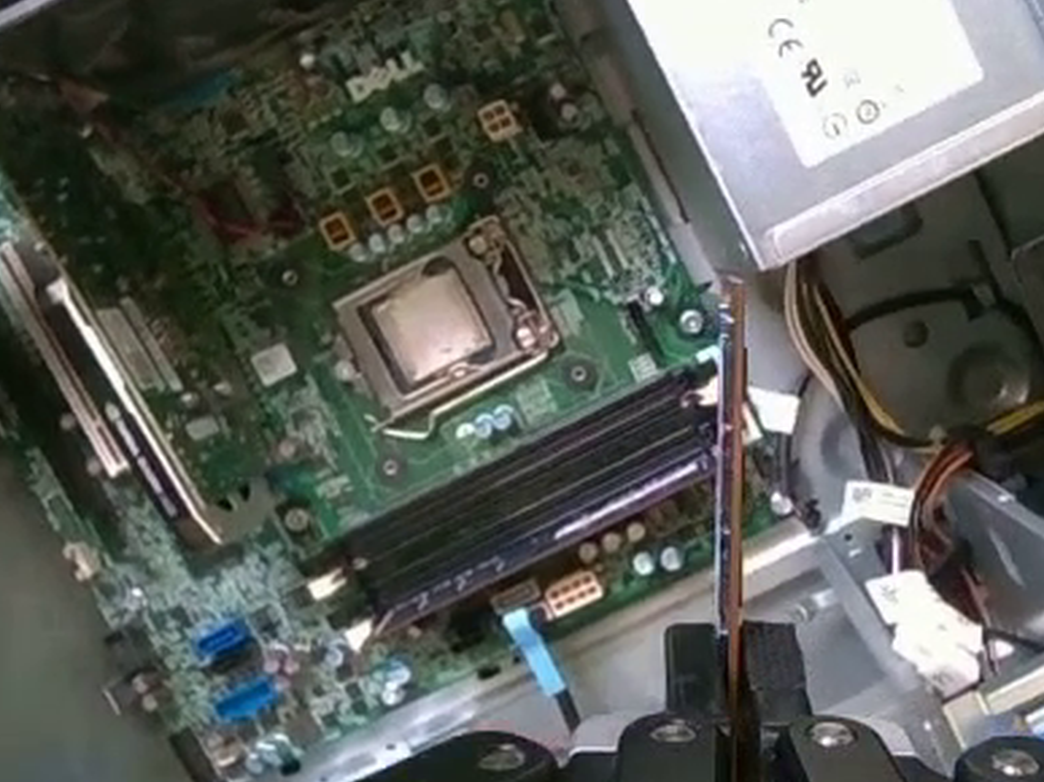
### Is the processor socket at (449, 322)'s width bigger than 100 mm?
no

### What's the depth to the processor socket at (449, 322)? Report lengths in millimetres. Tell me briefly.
Looks like 370 mm.

